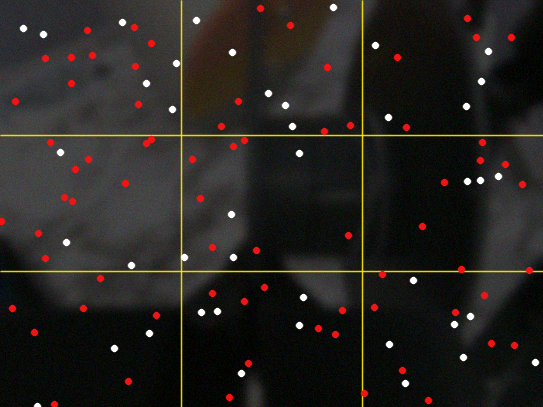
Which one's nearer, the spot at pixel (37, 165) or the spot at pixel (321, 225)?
The spot at pixel (321, 225).
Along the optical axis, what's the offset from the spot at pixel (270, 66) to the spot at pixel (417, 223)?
-258 millimetres.
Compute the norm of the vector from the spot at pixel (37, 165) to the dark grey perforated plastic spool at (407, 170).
488 millimetres.
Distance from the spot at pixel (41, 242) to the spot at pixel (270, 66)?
367 millimetres.
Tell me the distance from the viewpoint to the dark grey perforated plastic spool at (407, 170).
150 millimetres.
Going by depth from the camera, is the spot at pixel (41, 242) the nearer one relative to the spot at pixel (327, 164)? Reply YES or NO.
NO.
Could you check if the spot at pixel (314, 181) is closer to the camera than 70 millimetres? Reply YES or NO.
NO.
